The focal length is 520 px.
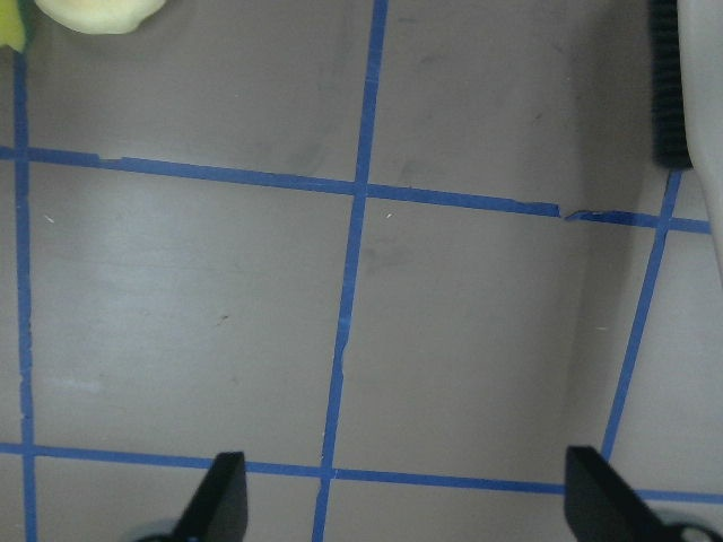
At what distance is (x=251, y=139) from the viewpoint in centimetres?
37.9

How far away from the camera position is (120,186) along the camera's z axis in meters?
0.38

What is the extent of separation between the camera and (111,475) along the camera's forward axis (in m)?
0.44

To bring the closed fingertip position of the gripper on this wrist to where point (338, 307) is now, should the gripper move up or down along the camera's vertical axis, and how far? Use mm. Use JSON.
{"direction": "up", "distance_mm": 28}

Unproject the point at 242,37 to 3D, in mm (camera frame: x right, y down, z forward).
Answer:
(-88, -160, 363)

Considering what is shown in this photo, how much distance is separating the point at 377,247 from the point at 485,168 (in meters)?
0.10

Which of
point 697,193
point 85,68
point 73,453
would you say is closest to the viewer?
point 85,68

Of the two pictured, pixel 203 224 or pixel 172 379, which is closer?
pixel 203 224

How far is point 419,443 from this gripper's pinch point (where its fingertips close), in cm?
30.0

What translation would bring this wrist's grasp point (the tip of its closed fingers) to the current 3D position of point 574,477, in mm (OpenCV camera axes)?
(44, -4, -20)

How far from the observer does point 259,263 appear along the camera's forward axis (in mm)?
401

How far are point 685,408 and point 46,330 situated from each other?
0.53 m

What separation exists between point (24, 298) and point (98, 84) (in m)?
0.17

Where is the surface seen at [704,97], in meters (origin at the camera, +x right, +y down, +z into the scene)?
(0.216, -0.109, 0.333)

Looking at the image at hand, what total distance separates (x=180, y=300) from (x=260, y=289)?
0.206ft

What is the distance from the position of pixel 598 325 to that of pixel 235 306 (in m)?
0.29

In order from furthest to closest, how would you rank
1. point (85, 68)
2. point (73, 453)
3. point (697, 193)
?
point (73, 453) > point (697, 193) > point (85, 68)

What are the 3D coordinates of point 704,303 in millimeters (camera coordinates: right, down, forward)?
(275, 29, 425)

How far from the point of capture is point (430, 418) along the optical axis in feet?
1.44

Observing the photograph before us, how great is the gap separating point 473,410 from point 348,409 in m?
0.10

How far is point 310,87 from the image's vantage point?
37.3 centimetres

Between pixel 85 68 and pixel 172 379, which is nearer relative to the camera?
pixel 85 68

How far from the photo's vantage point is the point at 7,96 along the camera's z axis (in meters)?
0.36

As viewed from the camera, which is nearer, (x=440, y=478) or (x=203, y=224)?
(x=203, y=224)

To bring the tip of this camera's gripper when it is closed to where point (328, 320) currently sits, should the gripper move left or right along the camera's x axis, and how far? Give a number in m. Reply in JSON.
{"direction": "left", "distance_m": 0.043}

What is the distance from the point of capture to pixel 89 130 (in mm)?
372

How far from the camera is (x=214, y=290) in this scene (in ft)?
1.33
